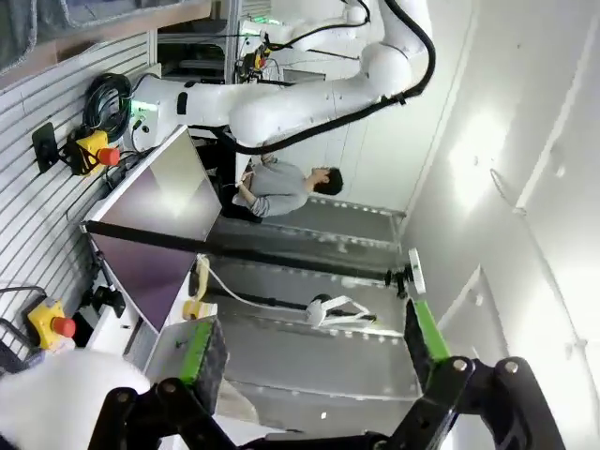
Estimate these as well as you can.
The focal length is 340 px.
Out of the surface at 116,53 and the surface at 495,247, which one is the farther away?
the surface at 495,247

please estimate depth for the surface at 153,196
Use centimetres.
89.0 cm

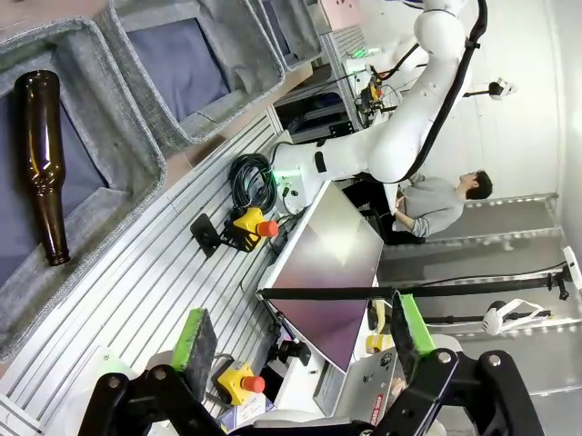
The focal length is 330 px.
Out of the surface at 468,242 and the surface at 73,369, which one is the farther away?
the surface at 468,242

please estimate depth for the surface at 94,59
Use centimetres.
27.5 cm

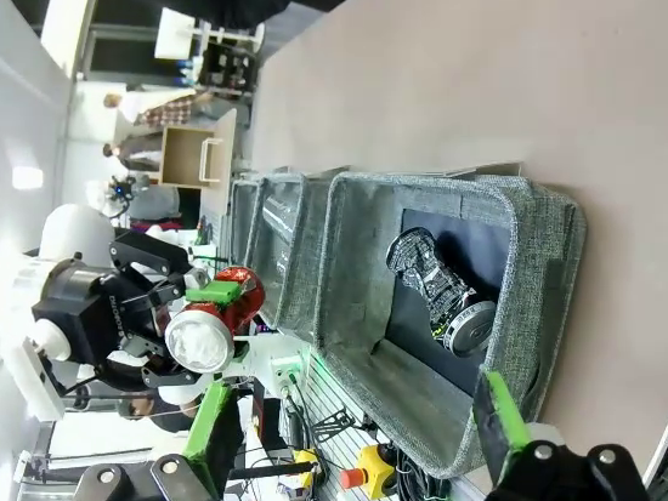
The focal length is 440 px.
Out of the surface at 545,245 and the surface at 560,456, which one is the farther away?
the surface at 545,245

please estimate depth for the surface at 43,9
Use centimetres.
418.8 cm

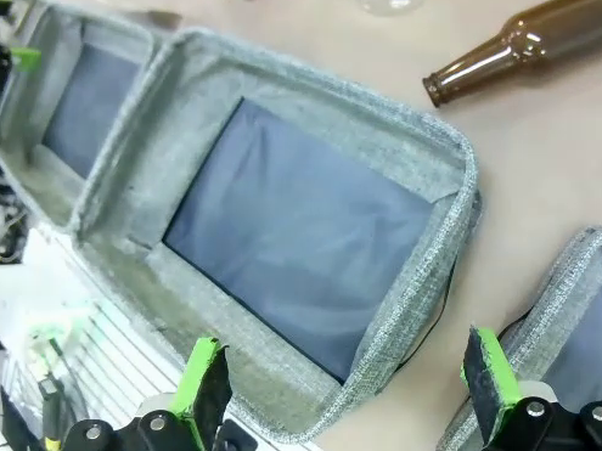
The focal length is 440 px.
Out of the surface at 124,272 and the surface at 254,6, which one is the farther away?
the surface at 254,6

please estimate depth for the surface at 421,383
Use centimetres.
32.9 cm

